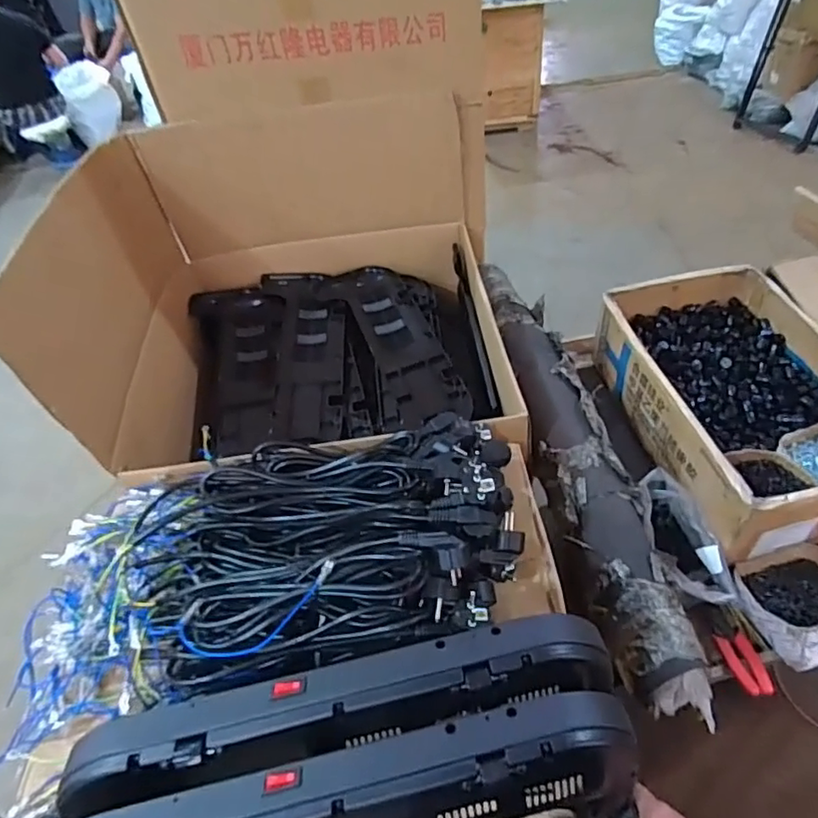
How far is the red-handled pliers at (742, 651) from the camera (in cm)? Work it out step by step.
Edge pixels: (714, 608), (764, 696)
Real size parallel to the image plane: about 14.9 cm
Apparent size = sqrt((764 - 714)^2 + (696 - 608)^2) = 101 px
Focal length: about 570 px
Depth = focal length * real size / apparent size = 570 * 14.9 / 101 = 84.1 cm
